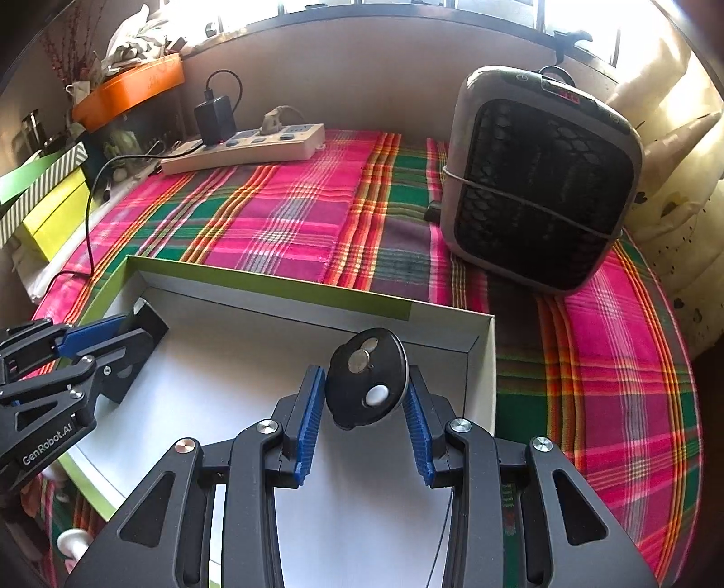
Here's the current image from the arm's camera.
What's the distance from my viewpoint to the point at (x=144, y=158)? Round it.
37 cm
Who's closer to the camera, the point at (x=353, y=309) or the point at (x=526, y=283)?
the point at (x=353, y=309)
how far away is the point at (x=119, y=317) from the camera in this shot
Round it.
13 cm
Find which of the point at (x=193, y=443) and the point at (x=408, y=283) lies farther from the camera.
the point at (x=408, y=283)
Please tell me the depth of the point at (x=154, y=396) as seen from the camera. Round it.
13 cm
